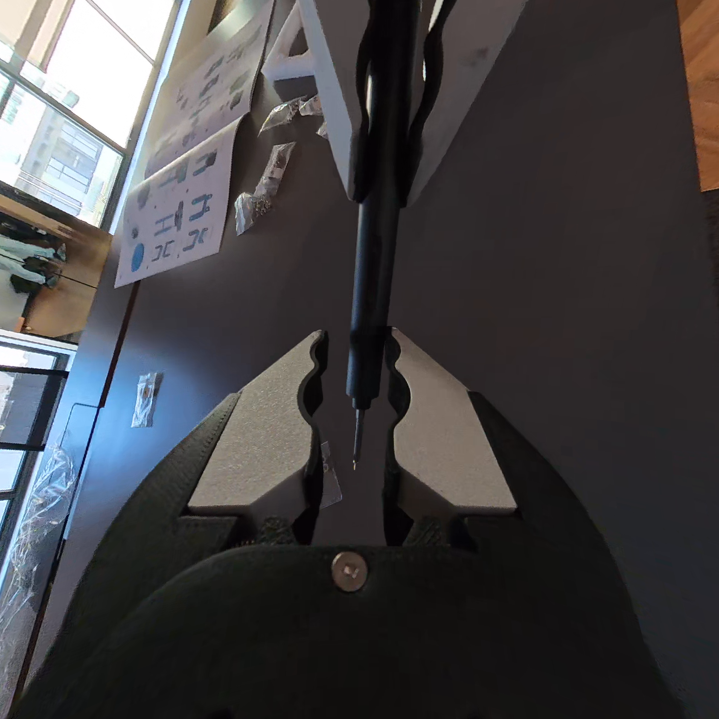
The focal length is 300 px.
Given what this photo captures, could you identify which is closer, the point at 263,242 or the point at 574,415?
the point at 574,415

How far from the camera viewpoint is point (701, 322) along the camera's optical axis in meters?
0.131

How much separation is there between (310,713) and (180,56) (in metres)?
5.207

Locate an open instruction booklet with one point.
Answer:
[181, 194]

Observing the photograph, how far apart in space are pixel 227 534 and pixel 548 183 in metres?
0.229

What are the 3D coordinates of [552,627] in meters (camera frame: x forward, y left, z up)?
(0.044, -0.028, -0.039)

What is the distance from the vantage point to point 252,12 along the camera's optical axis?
47.9 centimetres

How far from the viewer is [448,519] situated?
0.063m

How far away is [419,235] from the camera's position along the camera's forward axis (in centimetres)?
21.7

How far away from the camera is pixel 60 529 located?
1.292 feet

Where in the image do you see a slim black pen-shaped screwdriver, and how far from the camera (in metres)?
(375, 271), 0.120 metres

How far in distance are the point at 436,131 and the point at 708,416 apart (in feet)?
0.510

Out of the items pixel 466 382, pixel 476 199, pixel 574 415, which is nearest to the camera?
pixel 574 415

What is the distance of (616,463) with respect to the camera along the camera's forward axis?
135mm

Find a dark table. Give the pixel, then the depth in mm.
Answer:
(545, 311), 164 mm

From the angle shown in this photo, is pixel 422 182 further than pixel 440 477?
Yes

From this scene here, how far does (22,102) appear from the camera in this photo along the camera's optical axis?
2561 millimetres

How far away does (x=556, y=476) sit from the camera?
6.9cm

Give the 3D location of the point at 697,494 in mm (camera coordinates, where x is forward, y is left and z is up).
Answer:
(120, -134, -53)

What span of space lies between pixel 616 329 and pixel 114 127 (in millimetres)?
4624
